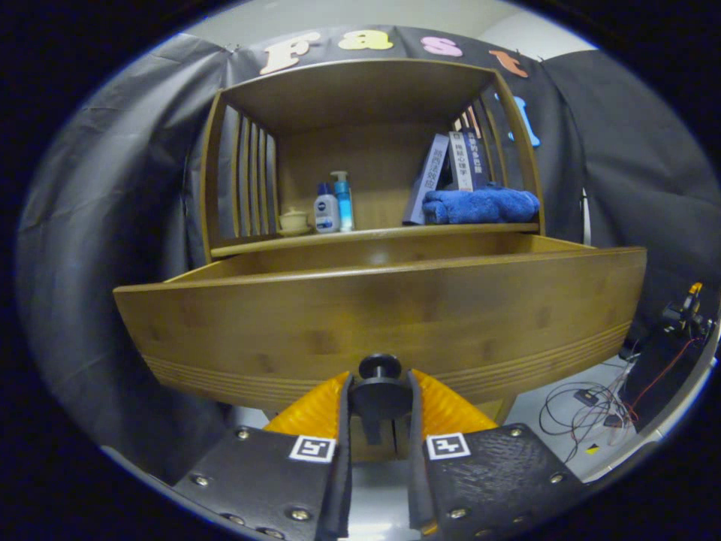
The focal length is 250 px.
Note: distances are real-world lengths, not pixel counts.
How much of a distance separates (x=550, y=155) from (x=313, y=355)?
1.085m

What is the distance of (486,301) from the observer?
140 mm

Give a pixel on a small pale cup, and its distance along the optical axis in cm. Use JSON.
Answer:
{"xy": [293, 220], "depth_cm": 58.0}

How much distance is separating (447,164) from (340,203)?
0.923 feet

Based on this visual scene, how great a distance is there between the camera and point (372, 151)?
24.81 inches

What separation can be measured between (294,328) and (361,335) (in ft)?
0.147

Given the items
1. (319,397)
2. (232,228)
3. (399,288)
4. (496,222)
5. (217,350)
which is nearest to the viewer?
(319,397)

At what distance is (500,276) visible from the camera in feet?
0.446

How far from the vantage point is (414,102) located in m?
0.467

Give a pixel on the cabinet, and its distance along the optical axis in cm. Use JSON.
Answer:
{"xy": [361, 98], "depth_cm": 44.4}

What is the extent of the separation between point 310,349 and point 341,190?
0.515 m

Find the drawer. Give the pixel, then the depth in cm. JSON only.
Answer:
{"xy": [376, 315], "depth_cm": 14.7}

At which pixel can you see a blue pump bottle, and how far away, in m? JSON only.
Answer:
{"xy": [343, 200], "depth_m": 0.593}

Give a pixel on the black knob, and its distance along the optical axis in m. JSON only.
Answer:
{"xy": [381, 390], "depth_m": 0.117}

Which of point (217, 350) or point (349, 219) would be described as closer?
point (217, 350)

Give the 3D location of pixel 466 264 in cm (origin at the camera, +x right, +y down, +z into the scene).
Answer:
(6.3, -0.5, 13.7)

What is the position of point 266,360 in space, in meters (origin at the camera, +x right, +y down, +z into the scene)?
(-0.071, 0.076, 0.164)

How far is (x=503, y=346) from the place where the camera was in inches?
5.84

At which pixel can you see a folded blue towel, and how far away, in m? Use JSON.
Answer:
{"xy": [480, 205], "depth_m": 0.311}

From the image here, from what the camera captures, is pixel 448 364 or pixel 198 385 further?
pixel 198 385

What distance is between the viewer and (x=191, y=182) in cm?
64.1

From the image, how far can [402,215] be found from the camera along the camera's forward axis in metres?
0.660

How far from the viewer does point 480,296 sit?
0.459 ft
